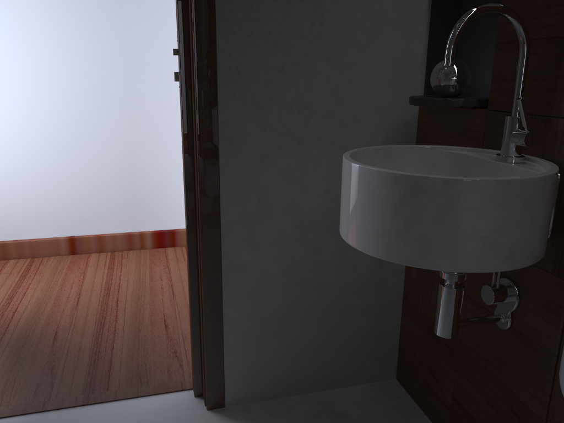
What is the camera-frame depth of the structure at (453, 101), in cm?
131.6
